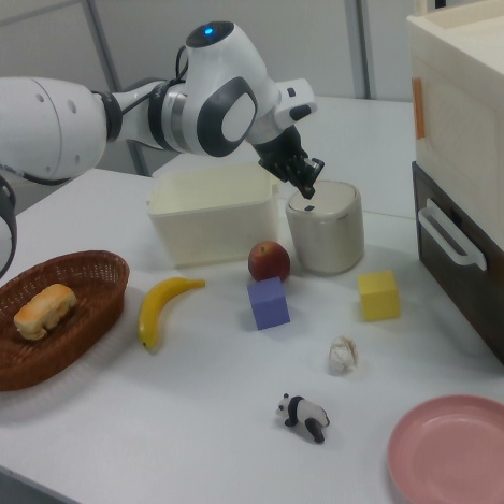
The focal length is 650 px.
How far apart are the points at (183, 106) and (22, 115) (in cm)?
25.6
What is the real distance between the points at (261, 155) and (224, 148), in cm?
15.0
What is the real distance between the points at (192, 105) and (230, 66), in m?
0.076
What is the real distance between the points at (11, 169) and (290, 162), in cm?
49.2
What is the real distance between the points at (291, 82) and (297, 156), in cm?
11.5
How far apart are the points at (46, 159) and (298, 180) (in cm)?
48.4
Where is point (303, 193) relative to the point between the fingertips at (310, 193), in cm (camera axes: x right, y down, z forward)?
-1.1, 0.1, -1.4
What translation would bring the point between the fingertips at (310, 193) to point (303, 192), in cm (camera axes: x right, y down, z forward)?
-1.0, -0.1, -1.5
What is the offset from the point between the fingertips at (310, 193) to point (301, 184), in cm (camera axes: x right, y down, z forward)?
-1.2, -1.3, -4.7
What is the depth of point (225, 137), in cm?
86.5
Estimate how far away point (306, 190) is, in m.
1.128
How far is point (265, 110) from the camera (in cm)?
94.4
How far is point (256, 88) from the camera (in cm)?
91.4
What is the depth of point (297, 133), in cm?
102.9
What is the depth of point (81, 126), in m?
0.674
